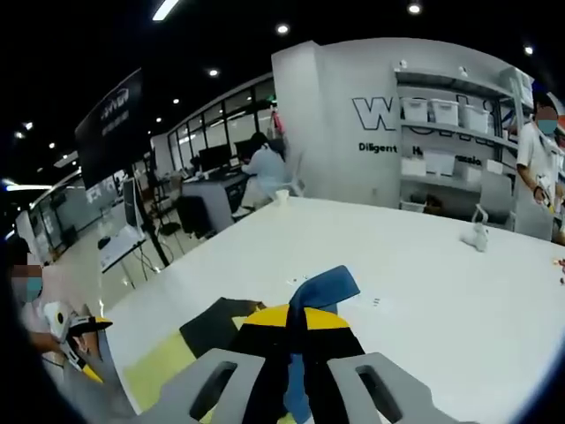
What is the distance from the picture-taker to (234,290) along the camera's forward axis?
490mm

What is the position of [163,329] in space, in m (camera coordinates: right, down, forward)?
(-0.348, 0.291, 0.349)

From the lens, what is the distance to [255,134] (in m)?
2.083

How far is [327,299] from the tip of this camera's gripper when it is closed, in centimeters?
1.4

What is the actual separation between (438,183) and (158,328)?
7.146 ft

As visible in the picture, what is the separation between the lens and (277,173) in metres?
2.140

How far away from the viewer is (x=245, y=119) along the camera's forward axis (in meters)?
3.538

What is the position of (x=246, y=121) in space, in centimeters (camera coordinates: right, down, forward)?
(-100.7, -215.0, 354.1)

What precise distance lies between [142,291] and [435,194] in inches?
106.94

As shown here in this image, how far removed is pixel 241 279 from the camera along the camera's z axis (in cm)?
52.9

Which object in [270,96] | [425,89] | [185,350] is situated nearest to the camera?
[185,350]

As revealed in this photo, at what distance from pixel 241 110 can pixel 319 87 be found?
2.233 meters

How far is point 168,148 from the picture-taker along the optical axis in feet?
15.900

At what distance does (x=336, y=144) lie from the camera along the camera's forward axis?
7.871 ft

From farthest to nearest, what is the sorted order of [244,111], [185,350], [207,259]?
[244,111]
[207,259]
[185,350]

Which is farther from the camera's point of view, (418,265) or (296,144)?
(296,144)

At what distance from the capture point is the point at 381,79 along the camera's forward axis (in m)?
1.676

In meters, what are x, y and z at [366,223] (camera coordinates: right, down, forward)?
(0.311, 0.009, 0.750)

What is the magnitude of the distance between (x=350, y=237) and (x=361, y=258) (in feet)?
0.420

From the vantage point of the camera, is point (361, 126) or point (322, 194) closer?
point (361, 126)

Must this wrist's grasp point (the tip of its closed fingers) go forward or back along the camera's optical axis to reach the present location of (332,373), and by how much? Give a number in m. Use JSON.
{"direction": "back", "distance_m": 0.080}

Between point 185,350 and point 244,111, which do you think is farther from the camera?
point 244,111

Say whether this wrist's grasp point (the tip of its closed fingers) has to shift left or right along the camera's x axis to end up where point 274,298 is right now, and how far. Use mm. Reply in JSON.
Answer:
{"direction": "left", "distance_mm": 59}

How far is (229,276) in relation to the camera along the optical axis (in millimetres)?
547

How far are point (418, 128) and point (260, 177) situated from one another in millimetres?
2083

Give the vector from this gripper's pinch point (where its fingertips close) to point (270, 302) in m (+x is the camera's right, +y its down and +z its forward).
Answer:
(-0.069, 0.151, 0.312)

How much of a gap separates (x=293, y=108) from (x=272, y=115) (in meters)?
0.317
